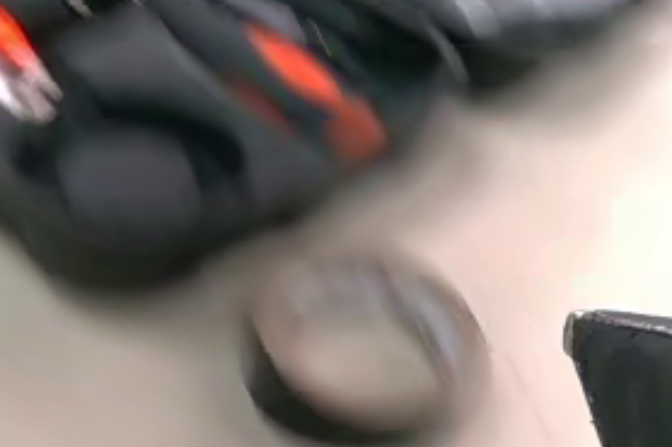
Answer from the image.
How wide must the gripper open to fit around the black tape roll (inches)? Reply in plain English.
Answer:
It measures about 2.1 inches.
